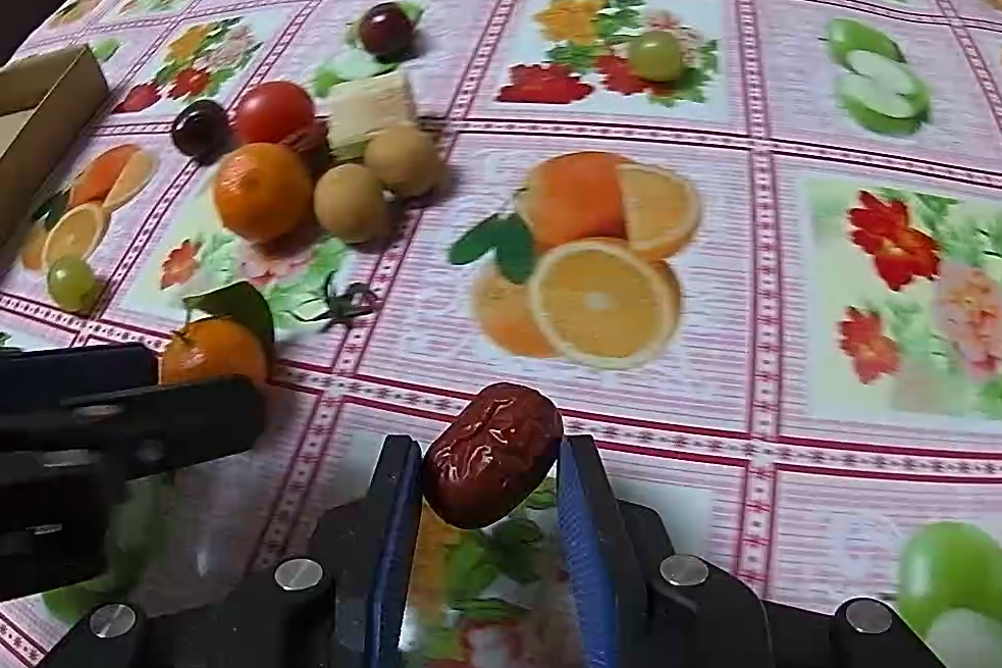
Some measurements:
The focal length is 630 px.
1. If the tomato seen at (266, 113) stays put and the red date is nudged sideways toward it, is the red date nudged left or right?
left
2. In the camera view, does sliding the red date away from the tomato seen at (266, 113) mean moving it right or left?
right
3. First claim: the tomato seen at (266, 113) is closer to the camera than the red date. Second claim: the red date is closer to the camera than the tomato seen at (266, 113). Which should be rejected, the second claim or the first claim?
the first claim
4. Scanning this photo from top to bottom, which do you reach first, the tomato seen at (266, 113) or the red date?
the tomato
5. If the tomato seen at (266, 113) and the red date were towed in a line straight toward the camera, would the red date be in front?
yes
